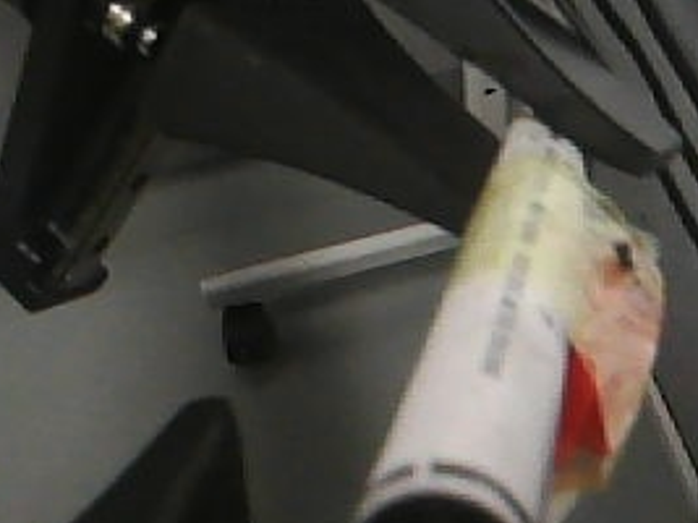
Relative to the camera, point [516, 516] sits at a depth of 0.10 m.
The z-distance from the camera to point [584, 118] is 0.17 m.
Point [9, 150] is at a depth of 0.22 m.
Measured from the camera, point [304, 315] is 1.36 m away.
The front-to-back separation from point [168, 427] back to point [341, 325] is 1.25 m.
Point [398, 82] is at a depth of 0.20 m.
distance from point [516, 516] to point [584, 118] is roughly 0.09 m
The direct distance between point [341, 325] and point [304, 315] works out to 0.04 m.
